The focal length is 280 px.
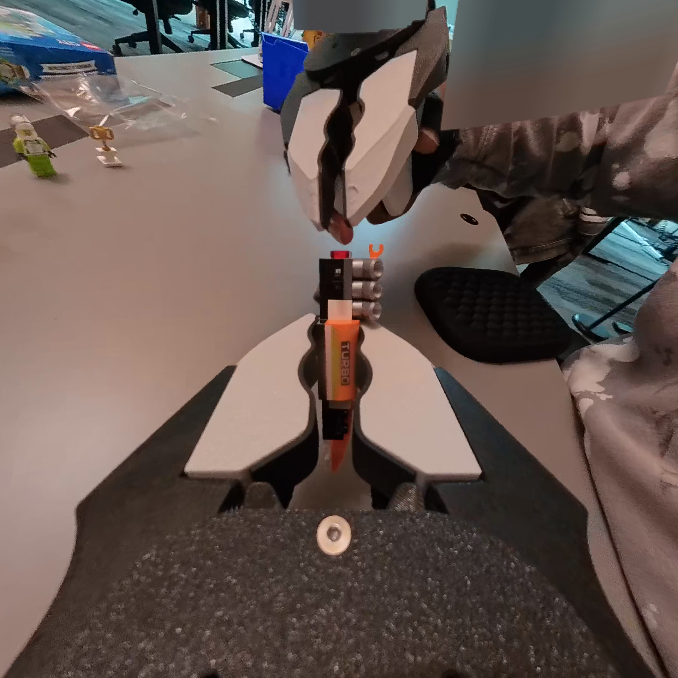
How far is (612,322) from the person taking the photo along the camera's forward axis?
2068mm

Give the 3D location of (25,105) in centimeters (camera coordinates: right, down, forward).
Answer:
(-35.4, -26.4, 32.1)

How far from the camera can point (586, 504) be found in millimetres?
209

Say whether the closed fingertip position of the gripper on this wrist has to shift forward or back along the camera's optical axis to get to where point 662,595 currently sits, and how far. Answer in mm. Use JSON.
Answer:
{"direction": "forward", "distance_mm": 20}

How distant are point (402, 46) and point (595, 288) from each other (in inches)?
119.79

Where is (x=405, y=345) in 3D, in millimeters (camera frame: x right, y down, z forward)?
(25, 2, 105)

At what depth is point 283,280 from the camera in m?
0.266

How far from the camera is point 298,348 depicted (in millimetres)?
102

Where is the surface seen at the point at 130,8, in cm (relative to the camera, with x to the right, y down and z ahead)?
(-256.3, -406.4, 349.6)

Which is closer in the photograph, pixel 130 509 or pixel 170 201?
pixel 130 509

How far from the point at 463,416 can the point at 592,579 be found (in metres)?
0.036

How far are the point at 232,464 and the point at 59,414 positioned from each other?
151 millimetres

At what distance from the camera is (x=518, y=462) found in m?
0.066

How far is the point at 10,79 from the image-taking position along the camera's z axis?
310 millimetres

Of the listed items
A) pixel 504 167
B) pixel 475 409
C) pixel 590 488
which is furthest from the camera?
pixel 504 167

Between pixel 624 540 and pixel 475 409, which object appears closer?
pixel 475 409

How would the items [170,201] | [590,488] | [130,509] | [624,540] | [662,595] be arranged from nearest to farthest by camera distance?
[130,509] < [662,595] < [624,540] < [590,488] < [170,201]

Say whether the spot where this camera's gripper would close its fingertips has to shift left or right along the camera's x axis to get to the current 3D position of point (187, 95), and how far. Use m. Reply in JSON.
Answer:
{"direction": "left", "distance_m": 0.263}

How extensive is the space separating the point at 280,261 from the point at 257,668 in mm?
277

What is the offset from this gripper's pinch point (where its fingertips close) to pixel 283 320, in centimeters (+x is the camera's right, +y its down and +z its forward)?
(-4.5, -0.6, 9.2)

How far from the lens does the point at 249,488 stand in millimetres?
59

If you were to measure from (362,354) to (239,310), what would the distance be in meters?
0.159

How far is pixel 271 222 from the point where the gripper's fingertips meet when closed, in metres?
0.226

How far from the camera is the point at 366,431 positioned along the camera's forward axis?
0.237 feet

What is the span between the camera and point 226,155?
0.391 metres

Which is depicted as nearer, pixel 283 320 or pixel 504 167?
pixel 283 320

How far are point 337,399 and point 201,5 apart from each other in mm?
4793
